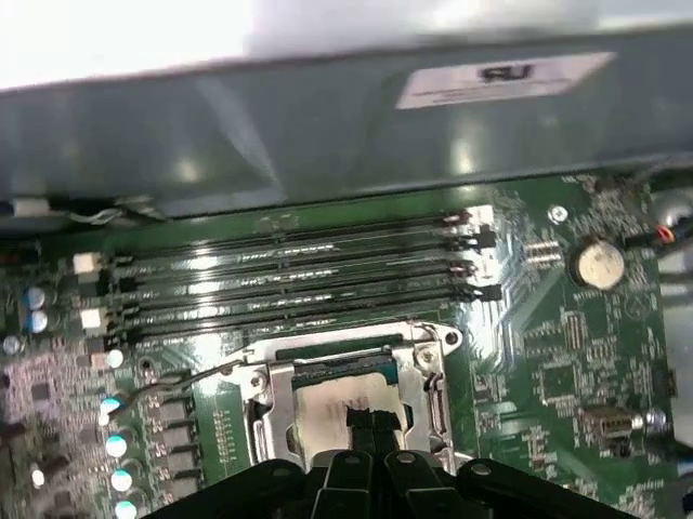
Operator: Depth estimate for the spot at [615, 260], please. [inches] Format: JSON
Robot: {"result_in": 7.1}
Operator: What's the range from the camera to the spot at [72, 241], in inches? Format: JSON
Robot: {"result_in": 6.8}
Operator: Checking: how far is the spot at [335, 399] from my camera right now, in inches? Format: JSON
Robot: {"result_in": 6.8}
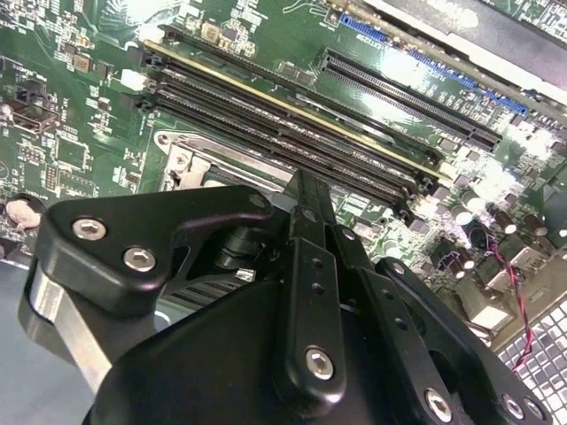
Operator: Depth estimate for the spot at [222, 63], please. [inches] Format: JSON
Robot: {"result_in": 5.7}
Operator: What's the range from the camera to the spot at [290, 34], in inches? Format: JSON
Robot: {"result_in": 6.0}
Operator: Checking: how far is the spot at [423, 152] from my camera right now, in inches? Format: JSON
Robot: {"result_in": 6.7}
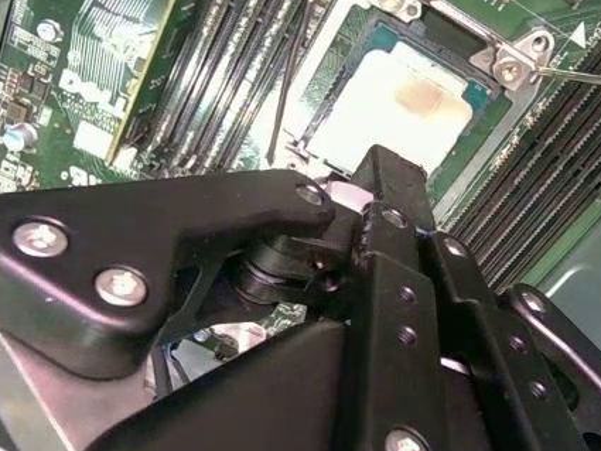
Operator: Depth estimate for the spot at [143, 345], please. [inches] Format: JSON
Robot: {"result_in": 2.9}
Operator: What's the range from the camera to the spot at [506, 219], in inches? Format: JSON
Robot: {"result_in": 8.4}
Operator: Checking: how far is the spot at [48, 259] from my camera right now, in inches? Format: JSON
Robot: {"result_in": 2.8}
